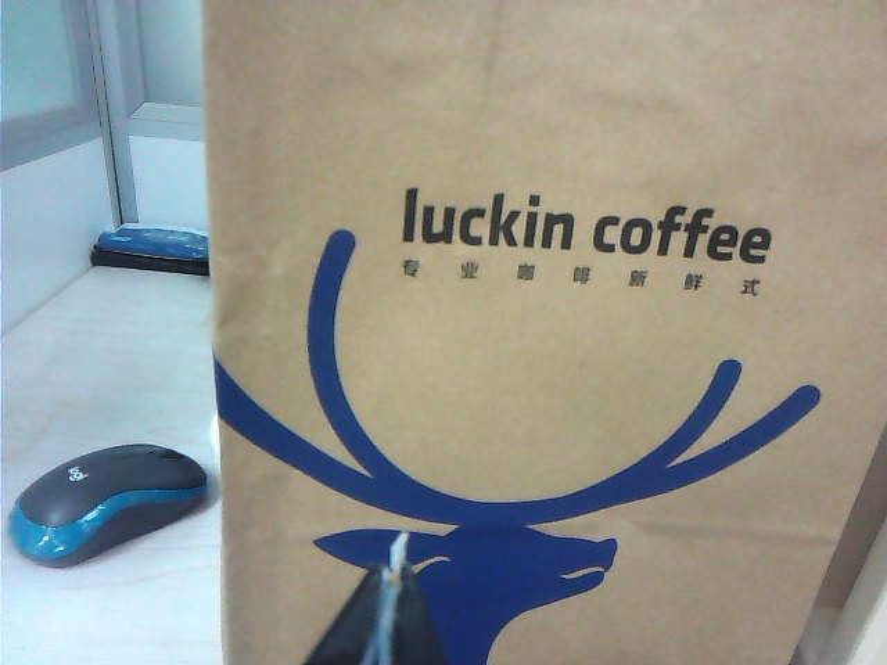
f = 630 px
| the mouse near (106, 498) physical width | 50 mm |
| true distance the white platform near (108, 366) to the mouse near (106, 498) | 201 mm |
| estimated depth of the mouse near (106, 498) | 317 mm |
